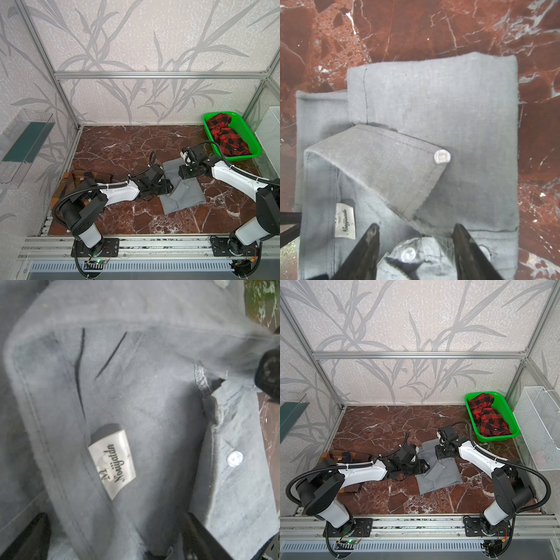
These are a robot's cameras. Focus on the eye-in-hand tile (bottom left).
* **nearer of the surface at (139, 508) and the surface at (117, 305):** the surface at (117, 305)
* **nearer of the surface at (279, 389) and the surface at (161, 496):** the surface at (279, 389)
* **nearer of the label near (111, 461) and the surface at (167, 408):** the label near (111, 461)
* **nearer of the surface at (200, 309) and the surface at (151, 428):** the surface at (200, 309)
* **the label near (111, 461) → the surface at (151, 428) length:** 33 millimeters
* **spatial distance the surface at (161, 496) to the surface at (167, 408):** 55 millimeters
